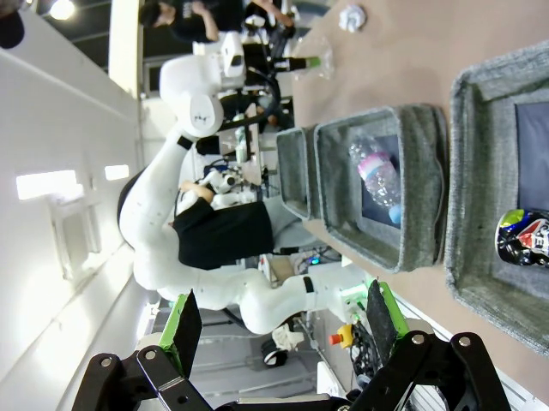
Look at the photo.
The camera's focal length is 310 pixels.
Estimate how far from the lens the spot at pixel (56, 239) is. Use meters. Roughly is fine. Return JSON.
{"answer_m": 2.24}
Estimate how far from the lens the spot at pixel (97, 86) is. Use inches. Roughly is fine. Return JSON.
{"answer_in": 140}
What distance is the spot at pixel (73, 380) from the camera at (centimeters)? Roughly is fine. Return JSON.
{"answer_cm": 188}
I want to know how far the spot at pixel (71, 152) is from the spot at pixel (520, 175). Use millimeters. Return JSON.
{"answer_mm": 3463}
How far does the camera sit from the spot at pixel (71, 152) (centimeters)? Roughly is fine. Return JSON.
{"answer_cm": 275}
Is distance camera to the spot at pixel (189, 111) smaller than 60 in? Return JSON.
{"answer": true}
